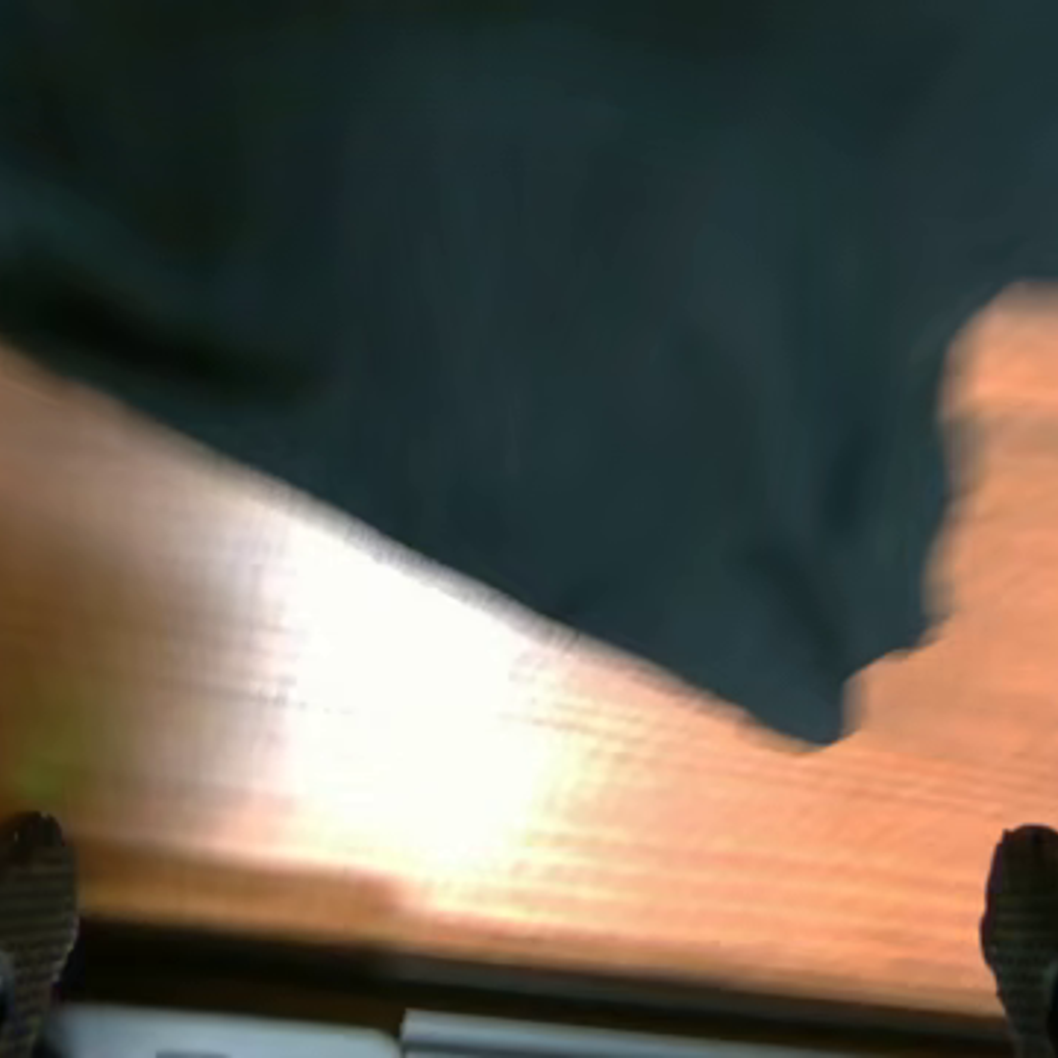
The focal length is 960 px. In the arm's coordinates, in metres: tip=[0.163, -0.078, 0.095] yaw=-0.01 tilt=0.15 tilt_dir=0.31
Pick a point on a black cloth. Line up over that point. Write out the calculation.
Black cloth: at (542, 263)
Going straight down, the gripper lands at: (460, 494)
Gap right in the picture ~ 0.016 m
Gap up in the picture ~ 0.045 m
Picture right, in the arm's axes = (cos(yaw), sin(yaw)) = (cos(-0.01), sin(-0.01)) = (1.000, -0.010)
Picture up, in the arm's axes = (-sin(yaw), cos(yaw)) = (0.010, 1.000)
Move = gap right * picture right + gap up * picture up = 0.016 * (1.000, -0.010) + 0.045 * (0.010, 1.000) = (0.016, 0.045) m
Target = tip + move = (0.163, -0.078) + (0.016, 0.045) = (0.179, -0.033) m
Length of the move = sqrt(0.016**2 + 0.045**2) = 0.048 m
Lined up before moving (within 0.02 m)? 0.048 >= 0.02, so no
